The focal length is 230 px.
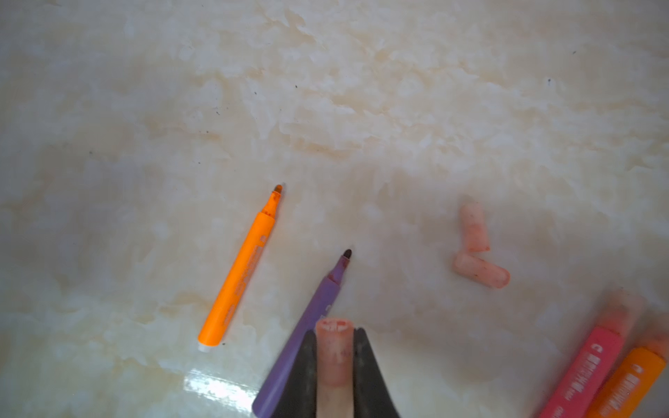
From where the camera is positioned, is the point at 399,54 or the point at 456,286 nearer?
the point at 456,286

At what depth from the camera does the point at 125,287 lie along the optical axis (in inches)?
7.10

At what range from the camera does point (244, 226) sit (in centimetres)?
19.3

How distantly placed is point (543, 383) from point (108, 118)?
41.0cm

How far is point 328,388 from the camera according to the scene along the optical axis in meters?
0.081

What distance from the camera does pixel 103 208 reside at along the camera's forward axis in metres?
0.194

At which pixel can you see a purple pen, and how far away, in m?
[318,293], 0.171 m

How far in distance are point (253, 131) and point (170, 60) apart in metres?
0.112

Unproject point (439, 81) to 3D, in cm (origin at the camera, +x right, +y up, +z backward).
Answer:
(10.5, 11.8, -22.9)

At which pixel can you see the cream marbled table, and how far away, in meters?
(362,108), 0.220 meters

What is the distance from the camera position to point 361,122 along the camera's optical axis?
0.712ft

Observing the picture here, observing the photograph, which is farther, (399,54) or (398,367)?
(399,54)

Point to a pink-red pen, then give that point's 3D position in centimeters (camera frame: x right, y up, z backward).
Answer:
(583, 365), at (17.8, -10.3, -16.6)

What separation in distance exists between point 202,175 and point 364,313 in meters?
0.172

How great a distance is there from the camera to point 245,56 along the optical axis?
23.1cm

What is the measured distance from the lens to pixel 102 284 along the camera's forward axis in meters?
0.180

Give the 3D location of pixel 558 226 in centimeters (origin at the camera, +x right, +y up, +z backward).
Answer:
(19.1, -1.3, -19.8)

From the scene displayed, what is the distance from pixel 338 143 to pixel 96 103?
226 mm

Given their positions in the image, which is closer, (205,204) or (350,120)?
(205,204)

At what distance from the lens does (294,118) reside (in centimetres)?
21.7
